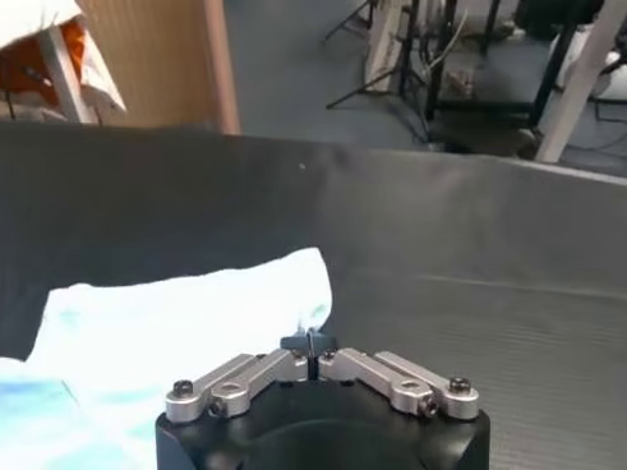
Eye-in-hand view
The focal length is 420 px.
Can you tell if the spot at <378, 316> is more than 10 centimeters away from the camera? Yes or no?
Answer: Yes
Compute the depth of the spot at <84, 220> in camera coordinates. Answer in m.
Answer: Approximately 0.398 meters.
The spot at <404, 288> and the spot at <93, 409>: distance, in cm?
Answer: It's about 22.1 centimeters.
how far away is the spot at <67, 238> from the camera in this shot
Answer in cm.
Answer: About 37.5 centimeters.
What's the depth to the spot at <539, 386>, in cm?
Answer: 25.4 centimeters, roughly.
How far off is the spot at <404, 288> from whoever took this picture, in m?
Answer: Approximately 0.321 meters.
